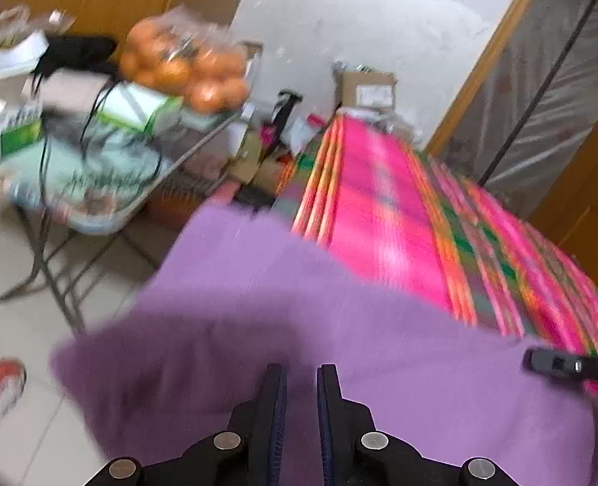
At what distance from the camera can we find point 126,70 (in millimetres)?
619

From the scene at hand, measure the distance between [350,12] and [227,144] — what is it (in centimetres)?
71.8

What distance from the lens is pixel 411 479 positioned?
5.8 cm

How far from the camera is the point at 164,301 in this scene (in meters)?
0.122

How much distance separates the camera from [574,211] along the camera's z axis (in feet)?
4.247

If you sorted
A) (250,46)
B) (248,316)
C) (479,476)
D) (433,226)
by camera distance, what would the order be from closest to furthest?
1. (479,476)
2. (248,316)
3. (433,226)
4. (250,46)

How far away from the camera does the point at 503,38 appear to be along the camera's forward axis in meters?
1.019

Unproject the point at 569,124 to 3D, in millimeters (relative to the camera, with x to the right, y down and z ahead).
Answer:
(1454, -703, 1355)

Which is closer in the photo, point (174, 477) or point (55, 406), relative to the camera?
point (174, 477)

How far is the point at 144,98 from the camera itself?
51.6 centimetres

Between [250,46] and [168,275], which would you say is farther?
[250,46]

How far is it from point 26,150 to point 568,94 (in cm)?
213.5

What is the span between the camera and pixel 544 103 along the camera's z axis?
4.410 feet

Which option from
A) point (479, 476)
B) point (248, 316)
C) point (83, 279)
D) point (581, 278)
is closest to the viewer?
point (479, 476)

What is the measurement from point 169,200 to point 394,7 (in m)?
1.124

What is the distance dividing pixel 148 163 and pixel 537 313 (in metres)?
0.568

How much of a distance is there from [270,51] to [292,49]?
8.9 centimetres

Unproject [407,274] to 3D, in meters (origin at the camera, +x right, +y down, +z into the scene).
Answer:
(0.088, 0.024, 0.269)

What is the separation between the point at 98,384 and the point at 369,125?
0.630 m

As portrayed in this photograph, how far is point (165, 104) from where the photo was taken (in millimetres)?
532

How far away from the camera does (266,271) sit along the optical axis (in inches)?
5.99

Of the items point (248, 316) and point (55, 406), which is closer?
point (248, 316)

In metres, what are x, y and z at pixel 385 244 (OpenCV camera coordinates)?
(0.075, 0.000, 0.291)
